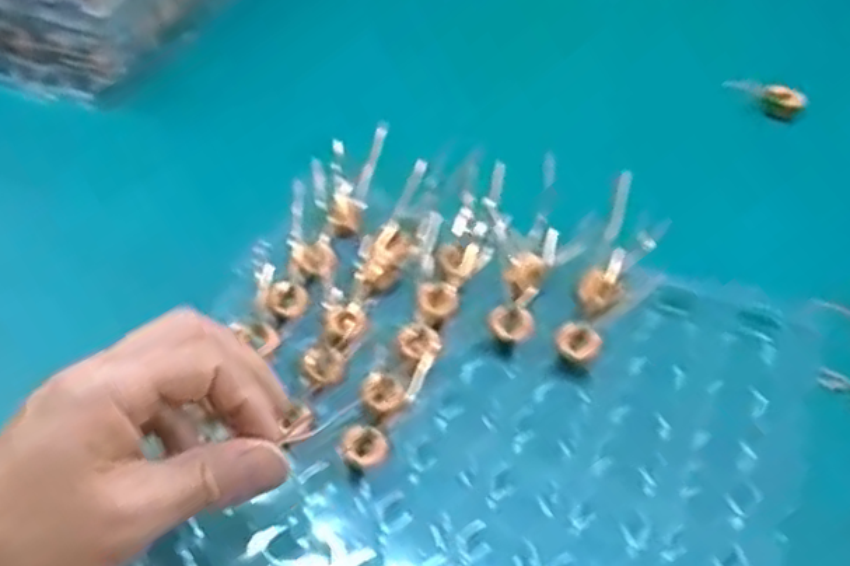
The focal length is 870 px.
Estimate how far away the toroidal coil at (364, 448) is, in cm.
39.4
